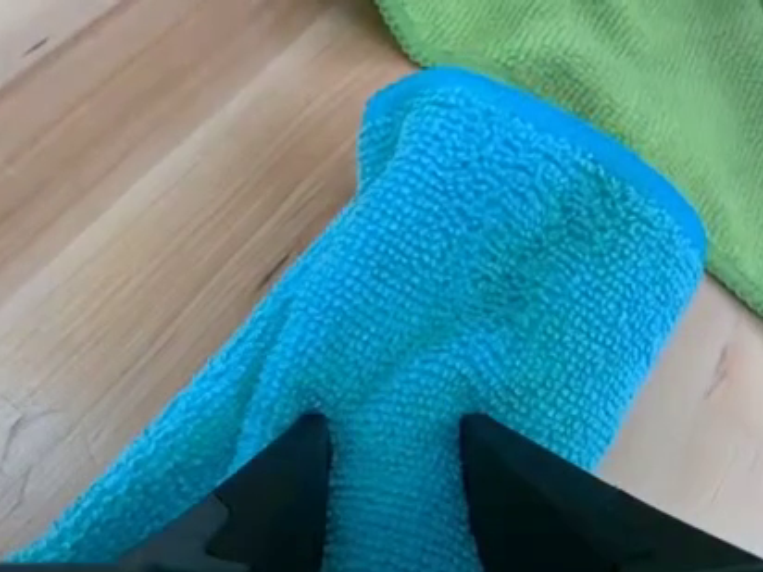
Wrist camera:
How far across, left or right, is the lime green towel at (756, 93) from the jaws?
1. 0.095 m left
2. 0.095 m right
2
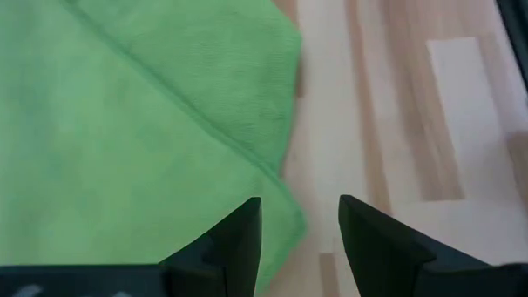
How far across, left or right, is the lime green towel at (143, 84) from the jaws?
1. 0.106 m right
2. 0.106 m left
2
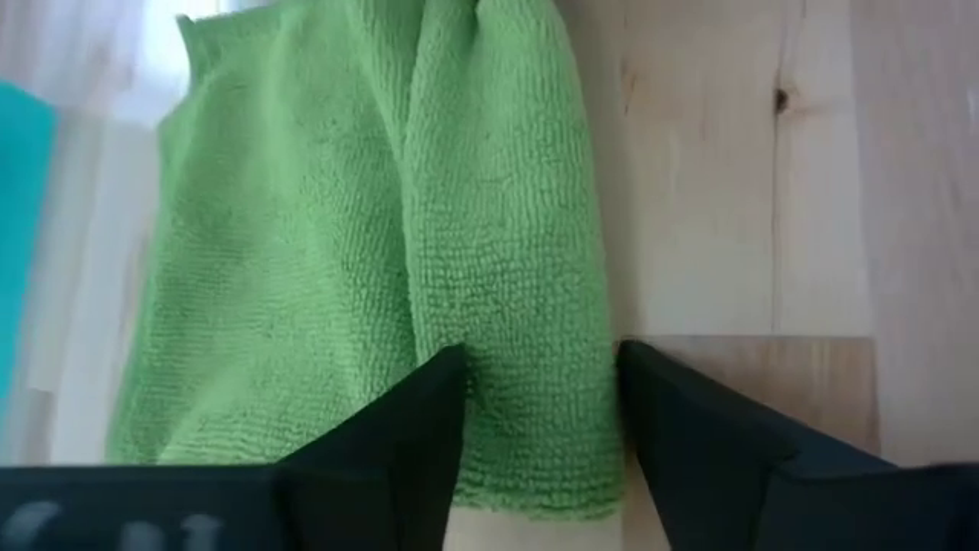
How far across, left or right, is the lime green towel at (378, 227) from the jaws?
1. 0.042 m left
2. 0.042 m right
1
